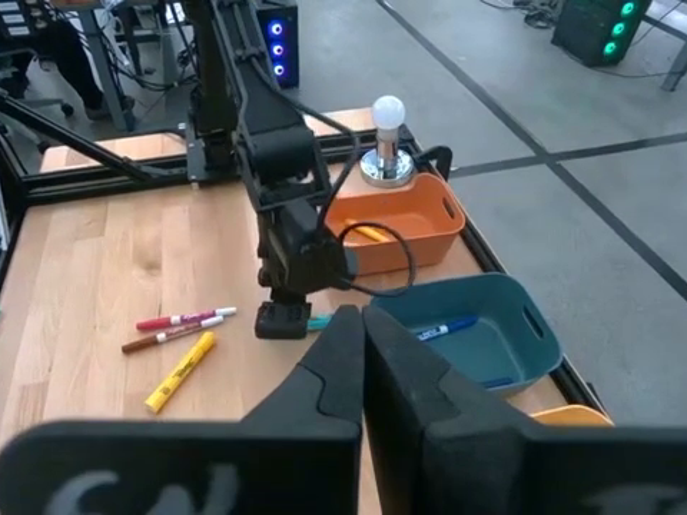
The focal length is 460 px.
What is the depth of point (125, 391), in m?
0.56
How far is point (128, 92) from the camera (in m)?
2.44
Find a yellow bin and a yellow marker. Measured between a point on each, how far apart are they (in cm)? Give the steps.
Yellow bin: pixel (563, 414), depth ≈ 45.6 cm
Yellow marker: pixel (159, 398), depth ≈ 53.5 cm
Gap in the image plane ≈ 42.8 cm
Depth gap = 53.5 - 45.6 = 7.9 cm
Straight-line distance = sqrt(gap in the image plane^2 + depth gap^2) = sqrt(42.8^2 + 7.9^2) = 43.5 cm
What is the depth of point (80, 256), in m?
0.72
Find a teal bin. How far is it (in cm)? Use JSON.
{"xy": [505, 351], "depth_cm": 58.6}
